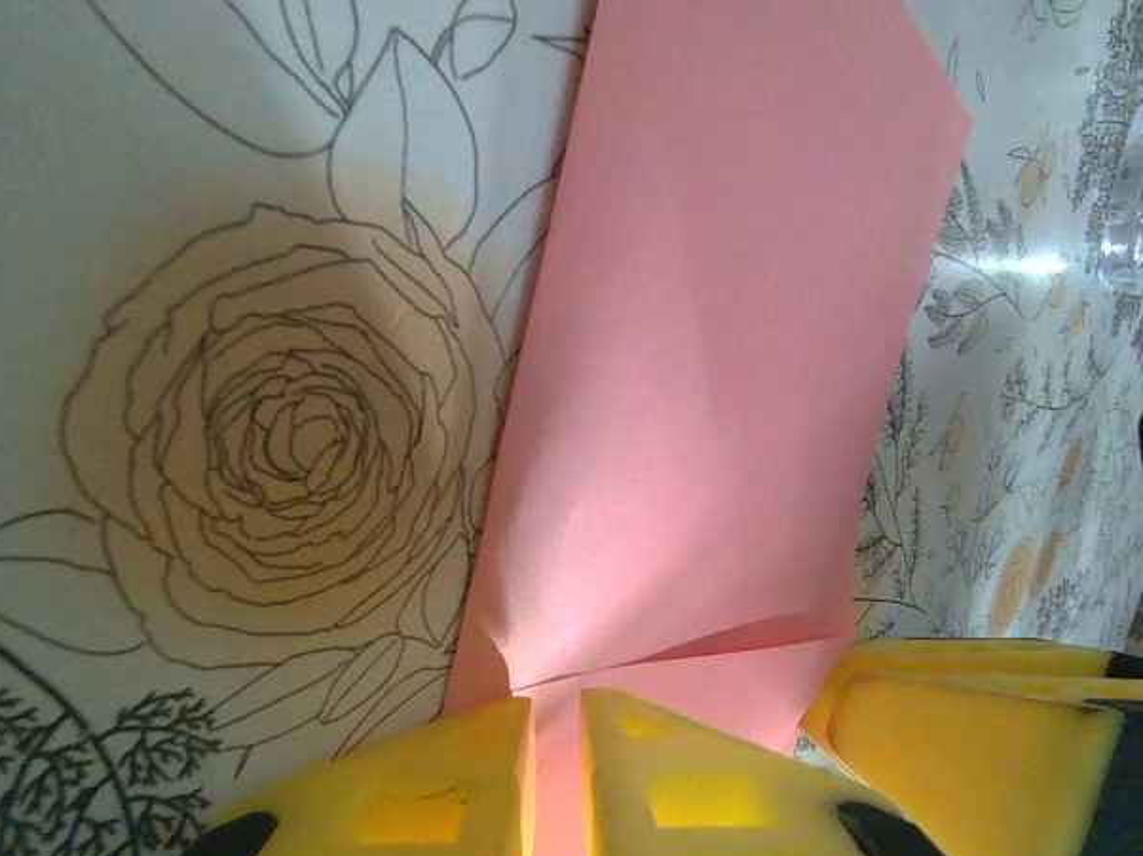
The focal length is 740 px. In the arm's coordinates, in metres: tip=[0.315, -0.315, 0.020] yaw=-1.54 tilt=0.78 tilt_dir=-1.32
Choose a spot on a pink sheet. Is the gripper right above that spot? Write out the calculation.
Pink sheet: pixel (760, 160)
Where the gripper would land: (543, 719)
Error right in the picture ≈ 0.040 m
Error up in the picture ≈ 0.069 m
Picture right, in the arm's axes = (cos(yaw), sin(yaw)) = (cos(-1.54), sin(-1.54)) = (0.031, -1.000)
Picture up, in the arm's axes = (-sin(yaw), cos(yaw)) = (1.000, 0.031)
Move = error right · picture right + error up · picture up = 0.040 · (0.031, -1.000) + 0.069 · (1.000, 0.031) = (0.070, -0.038) m
Target = tip + move = (0.315, -0.315) + (0.070, -0.038) = (0.385, -0.353) m
Distance to move = √(0.070² + (-0.038)²) = 0.080 m
Lined up (within 0.02 m)? 0.080 ≥ 0.02, so no
